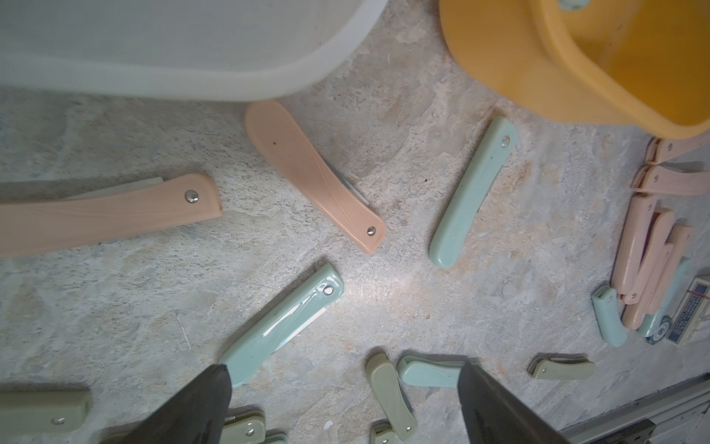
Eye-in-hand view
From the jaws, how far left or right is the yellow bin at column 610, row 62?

Something like 6.9in right.

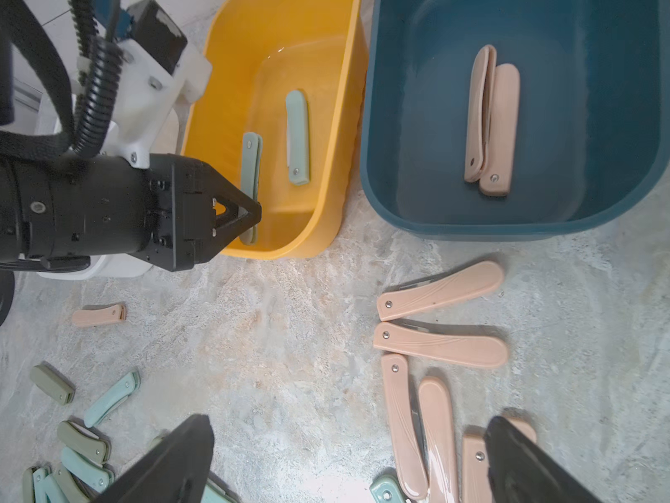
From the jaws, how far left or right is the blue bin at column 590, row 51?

Something like 7.1in right.

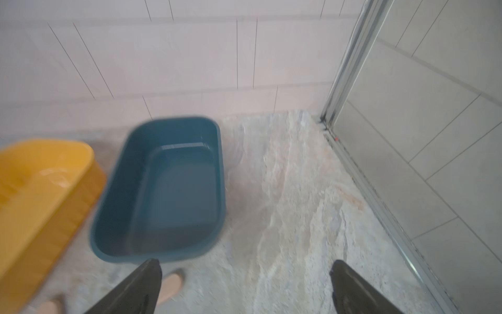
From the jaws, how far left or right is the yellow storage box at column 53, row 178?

Something like 14.0in left.

